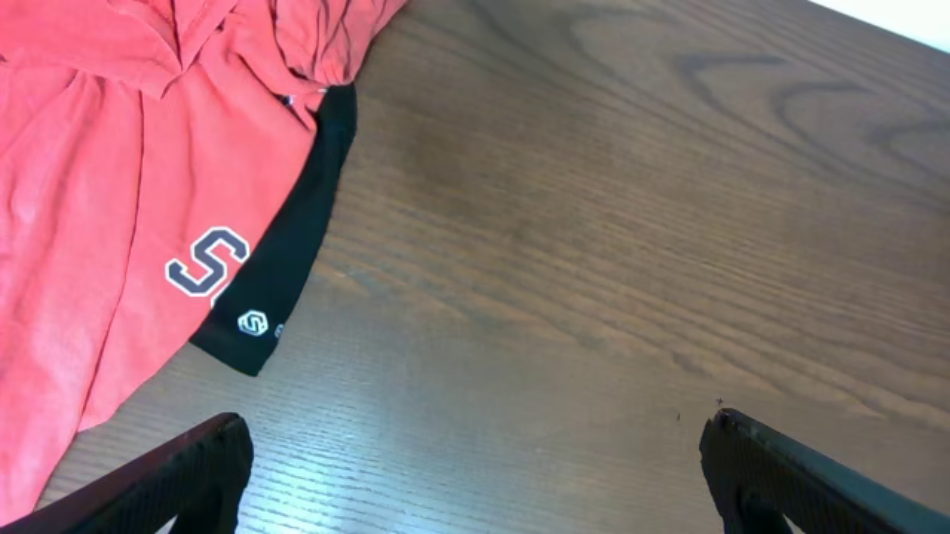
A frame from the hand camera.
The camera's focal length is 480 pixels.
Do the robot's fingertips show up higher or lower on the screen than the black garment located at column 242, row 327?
lower
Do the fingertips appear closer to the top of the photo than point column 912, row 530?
yes
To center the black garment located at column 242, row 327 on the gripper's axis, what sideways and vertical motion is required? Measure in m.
0.159 metres to the left, then 0.106 metres down
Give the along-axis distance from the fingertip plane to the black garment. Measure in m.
about 0.202 metres
